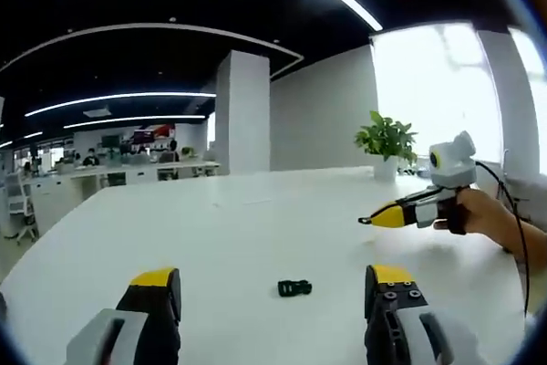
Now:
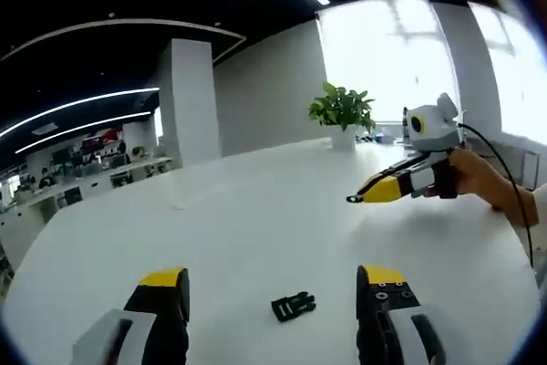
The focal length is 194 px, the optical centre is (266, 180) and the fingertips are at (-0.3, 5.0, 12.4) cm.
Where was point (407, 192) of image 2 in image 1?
[412, 222]
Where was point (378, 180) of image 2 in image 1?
[390, 207]
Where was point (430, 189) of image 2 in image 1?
[438, 223]
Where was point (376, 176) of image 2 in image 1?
[391, 203]
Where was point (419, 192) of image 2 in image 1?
[424, 224]
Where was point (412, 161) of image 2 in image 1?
[425, 194]
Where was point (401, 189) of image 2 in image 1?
[405, 218]
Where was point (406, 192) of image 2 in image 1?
[410, 221]
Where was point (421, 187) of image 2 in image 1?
[425, 220]
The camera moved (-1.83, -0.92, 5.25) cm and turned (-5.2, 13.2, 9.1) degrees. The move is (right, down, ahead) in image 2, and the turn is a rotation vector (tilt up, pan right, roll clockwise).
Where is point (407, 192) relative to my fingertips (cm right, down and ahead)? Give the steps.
Same point in image 1: (412, 222)
Lens distortion: too large to triangulate
Depth ≈ 18.7 cm
Right of the camera ≈ 17.0 cm
Down from the camera ≈ 1.5 cm
Offset = (right, down, depth) - fingertips = (17.0, 1.5, 18.7) - (-0.3, 5.0, 12.4) = (17.3, -3.5, 6.3) cm
Between the fingers? no
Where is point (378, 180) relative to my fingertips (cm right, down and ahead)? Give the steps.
Same point in image 1: (390, 207)
Lens distortion: too large to triangulate
Depth ≈ 20.9 cm
Right of the camera ≈ 13.7 cm
Down from the camera ≈ 0.0 cm
Offset = (right, down, depth) - fingertips = (13.7, 0.0, 20.9) - (-0.3, 5.0, 12.4) = (14.0, -5.0, 8.5) cm
Between the fingers? no
